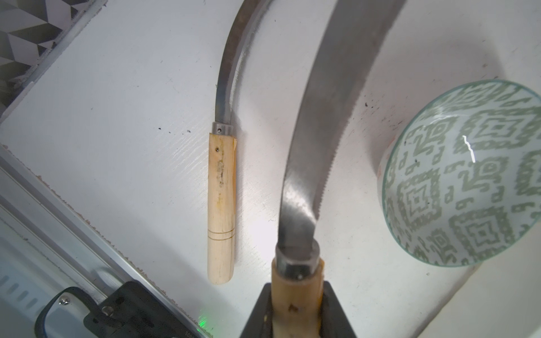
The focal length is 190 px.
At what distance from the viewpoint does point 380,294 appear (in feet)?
0.689

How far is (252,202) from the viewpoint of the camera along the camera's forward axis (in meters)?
0.187

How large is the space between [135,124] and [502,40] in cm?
32.3

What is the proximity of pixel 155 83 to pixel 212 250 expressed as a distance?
146 mm

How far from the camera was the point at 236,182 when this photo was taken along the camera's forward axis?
0.182m

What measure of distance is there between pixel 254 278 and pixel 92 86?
0.226 metres

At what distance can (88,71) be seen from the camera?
0.161 m

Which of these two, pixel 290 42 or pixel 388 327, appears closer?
pixel 290 42

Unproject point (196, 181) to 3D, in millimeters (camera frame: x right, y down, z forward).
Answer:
(-84, 3, 182)

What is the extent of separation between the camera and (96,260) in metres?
0.197

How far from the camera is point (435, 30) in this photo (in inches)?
6.13

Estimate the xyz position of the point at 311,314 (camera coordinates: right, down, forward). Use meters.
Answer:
(0.009, 0.044, 0.065)

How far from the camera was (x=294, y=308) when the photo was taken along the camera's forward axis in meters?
0.063

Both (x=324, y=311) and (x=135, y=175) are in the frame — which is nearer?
(x=324, y=311)

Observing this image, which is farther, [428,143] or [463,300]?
[463,300]

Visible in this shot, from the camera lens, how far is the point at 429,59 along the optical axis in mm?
160

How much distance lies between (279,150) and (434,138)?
131mm

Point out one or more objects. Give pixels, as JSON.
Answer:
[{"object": "grey-bladed sickle", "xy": [327, 116]}]
